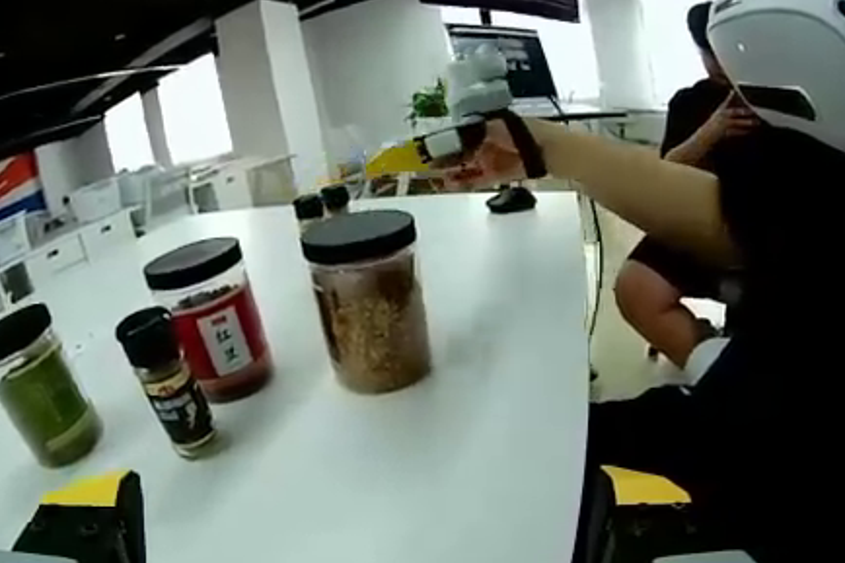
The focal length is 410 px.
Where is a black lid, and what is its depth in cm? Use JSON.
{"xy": [365, 234], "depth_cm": 27.4}
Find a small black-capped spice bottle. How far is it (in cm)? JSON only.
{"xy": [148, 339], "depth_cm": 22.7}
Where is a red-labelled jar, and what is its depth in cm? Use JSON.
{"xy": [197, 281], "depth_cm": 28.7}
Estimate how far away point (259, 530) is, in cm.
20.2
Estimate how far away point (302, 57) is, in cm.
428.7
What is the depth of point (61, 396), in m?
0.256
